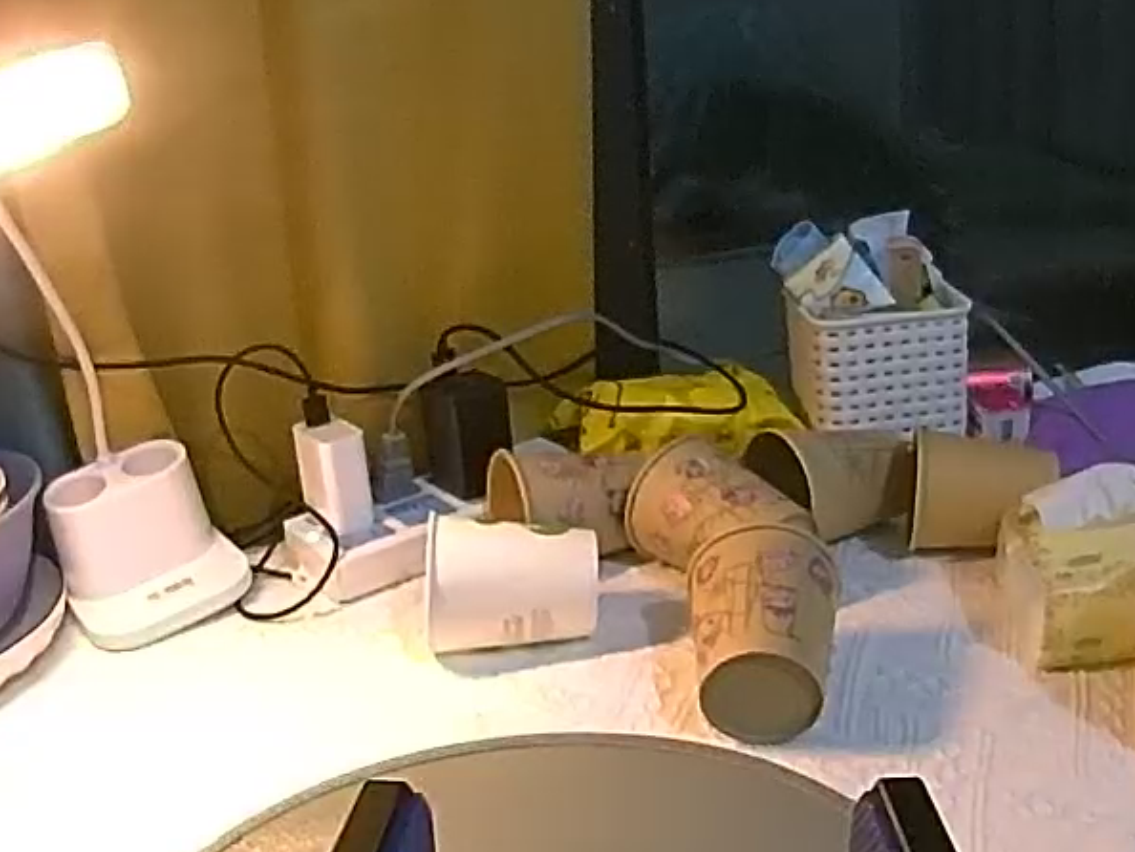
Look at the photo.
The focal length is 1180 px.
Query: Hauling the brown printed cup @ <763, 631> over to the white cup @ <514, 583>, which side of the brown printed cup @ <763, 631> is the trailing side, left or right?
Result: right
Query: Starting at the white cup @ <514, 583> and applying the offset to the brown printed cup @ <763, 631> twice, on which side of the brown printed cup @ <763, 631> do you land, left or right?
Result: right
